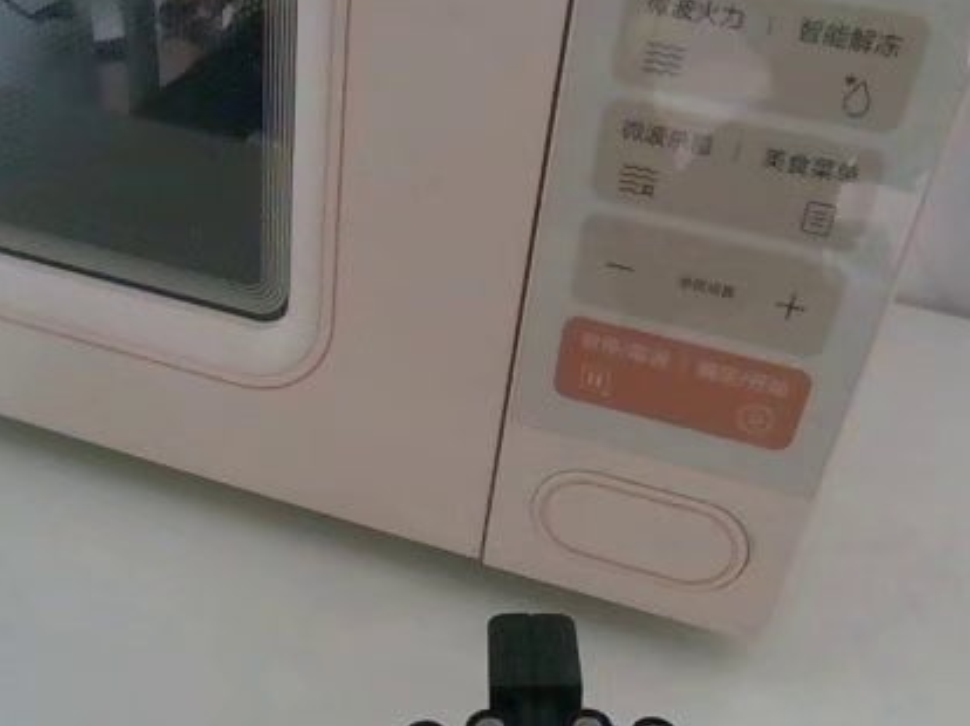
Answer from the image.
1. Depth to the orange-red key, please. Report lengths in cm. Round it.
22 centimeters
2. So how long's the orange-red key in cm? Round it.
6 centimeters
